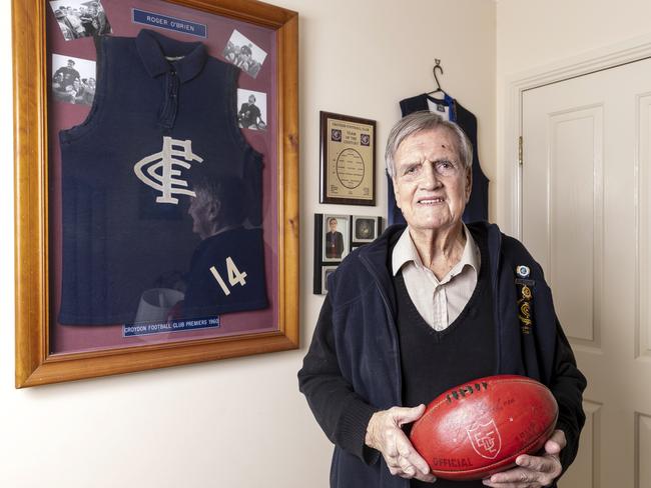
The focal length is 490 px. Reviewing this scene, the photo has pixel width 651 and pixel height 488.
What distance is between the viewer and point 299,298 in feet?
5.58

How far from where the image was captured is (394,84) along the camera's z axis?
6.46 ft

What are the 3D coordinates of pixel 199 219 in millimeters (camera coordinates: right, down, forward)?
(-380, -74, 1474)

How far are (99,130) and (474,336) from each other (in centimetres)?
109

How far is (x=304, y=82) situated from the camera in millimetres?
1717

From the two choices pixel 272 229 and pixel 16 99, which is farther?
pixel 272 229

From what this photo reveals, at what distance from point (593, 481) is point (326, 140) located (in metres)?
1.69

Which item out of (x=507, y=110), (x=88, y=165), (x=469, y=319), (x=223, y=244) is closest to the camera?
(x=469, y=319)

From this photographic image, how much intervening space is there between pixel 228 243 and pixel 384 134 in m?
0.81

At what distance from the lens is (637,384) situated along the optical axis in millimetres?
1804

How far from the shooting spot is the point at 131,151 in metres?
1.35

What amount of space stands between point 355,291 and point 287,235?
511mm

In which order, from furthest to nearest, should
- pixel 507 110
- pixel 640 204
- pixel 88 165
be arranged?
pixel 507 110 → pixel 640 204 → pixel 88 165

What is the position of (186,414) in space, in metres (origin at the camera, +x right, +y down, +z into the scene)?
(-0.42, 0.51, 1.46)

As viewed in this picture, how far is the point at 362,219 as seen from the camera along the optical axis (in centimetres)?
186

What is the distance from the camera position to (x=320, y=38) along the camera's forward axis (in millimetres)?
1755

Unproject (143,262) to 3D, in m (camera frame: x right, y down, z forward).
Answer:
(-0.51, 0.05, 1.37)

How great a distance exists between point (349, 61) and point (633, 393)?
5.36ft

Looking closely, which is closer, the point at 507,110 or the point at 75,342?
the point at 75,342

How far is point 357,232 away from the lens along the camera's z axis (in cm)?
184

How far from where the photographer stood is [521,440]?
902 millimetres

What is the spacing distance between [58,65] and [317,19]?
2.95 feet
